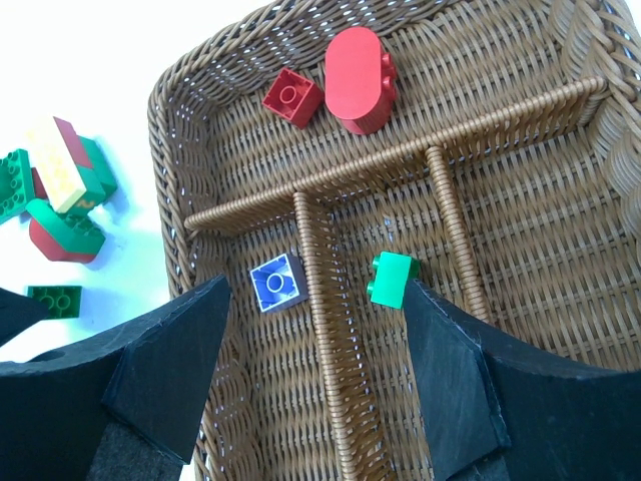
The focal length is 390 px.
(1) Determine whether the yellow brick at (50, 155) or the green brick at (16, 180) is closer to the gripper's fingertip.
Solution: the yellow brick
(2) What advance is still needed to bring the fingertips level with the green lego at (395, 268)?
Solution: approximately 0.055 m
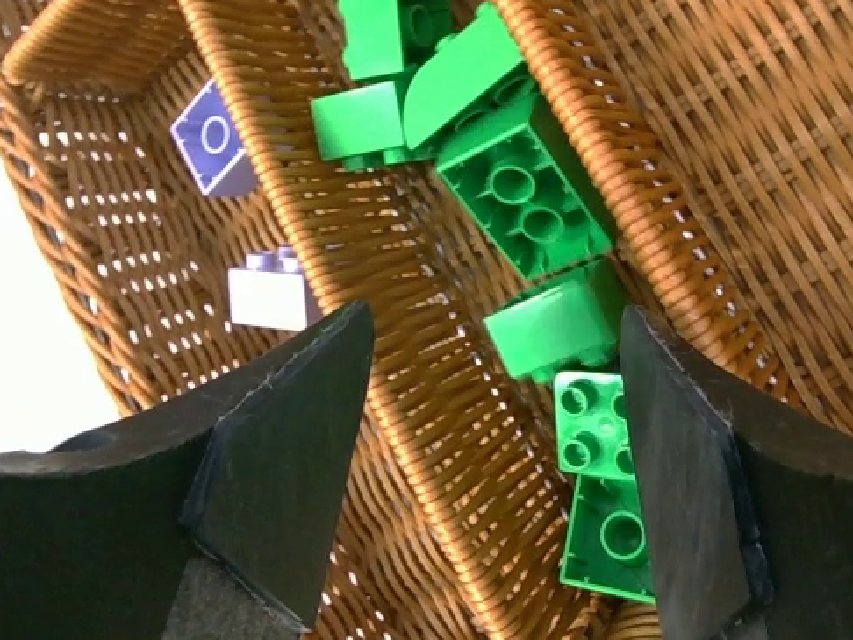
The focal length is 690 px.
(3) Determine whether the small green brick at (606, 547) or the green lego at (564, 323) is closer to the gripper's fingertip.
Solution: the green lego
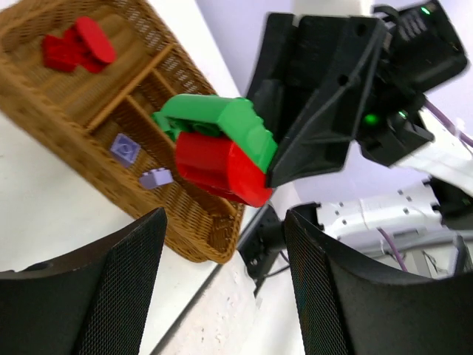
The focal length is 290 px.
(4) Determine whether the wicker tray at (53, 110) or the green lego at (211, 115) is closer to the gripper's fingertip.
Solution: the green lego
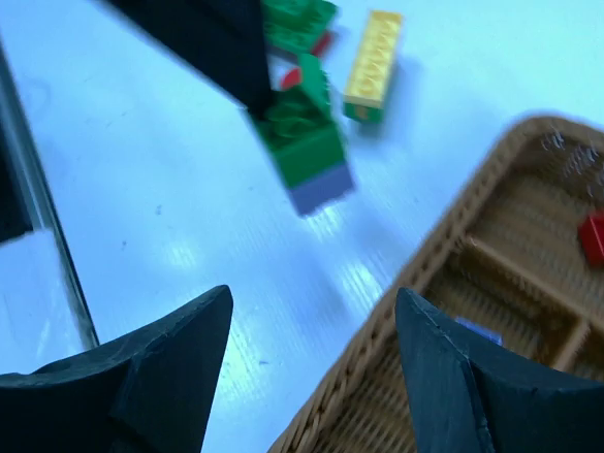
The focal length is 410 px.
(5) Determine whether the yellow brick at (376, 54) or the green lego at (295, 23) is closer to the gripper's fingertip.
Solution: the yellow brick
